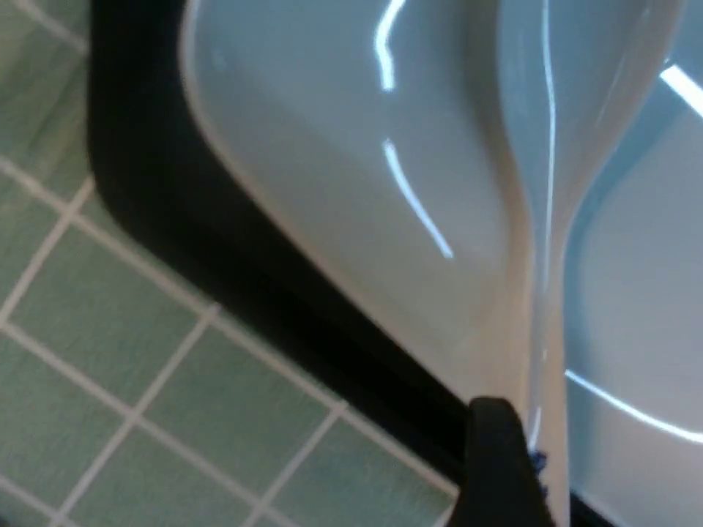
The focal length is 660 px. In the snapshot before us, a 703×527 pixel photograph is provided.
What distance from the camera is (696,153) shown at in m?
0.168

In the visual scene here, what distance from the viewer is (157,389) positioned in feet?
0.660

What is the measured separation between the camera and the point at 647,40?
15.7cm

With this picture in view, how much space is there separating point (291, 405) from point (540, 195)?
0.095m

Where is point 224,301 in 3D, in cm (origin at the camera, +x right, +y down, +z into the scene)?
(-3.6, 1.1, 19.3)

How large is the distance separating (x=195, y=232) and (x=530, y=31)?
4.00 inches

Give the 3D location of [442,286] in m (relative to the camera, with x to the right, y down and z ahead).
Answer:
(0.025, 0.006, 0.178)

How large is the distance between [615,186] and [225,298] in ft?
0.365

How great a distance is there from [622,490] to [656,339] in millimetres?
46

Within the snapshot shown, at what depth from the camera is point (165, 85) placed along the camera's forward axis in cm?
17.7

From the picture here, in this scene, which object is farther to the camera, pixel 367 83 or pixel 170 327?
pixel 170 327

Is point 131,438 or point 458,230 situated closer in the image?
point 458,230

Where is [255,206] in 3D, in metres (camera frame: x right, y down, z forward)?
(-0.026, -0.016, 0.186)

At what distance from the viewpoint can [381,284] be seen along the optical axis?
0.180 m

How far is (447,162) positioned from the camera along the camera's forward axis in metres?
0.172

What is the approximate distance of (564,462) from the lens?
0.589ft

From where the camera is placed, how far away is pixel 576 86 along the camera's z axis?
0.517ft

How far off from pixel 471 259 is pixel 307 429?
0.072 m

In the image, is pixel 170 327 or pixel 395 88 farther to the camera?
pixel 170 327

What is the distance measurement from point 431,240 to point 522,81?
4.6cm

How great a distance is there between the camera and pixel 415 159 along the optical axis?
0.172 meters
